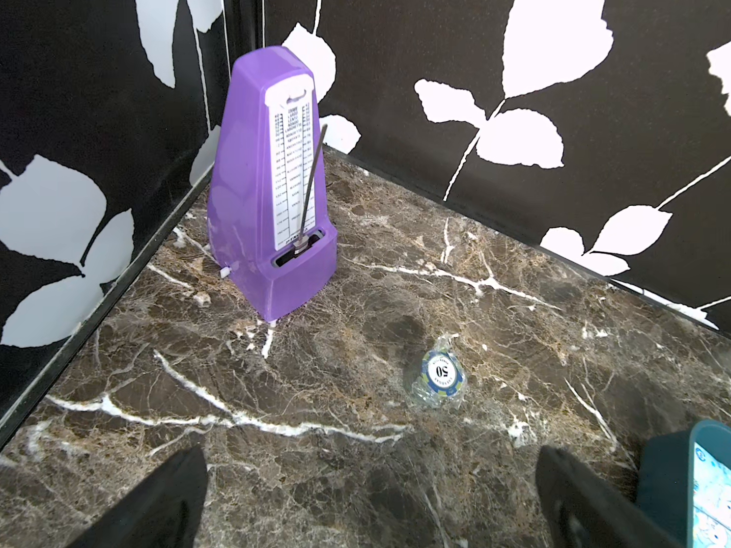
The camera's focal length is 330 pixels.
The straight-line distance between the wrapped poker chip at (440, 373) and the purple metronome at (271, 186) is 19.7 cm.
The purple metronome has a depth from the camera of 22.4 cm.
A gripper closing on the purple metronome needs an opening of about 9.1 cm.
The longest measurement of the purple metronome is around 20.2 cm.
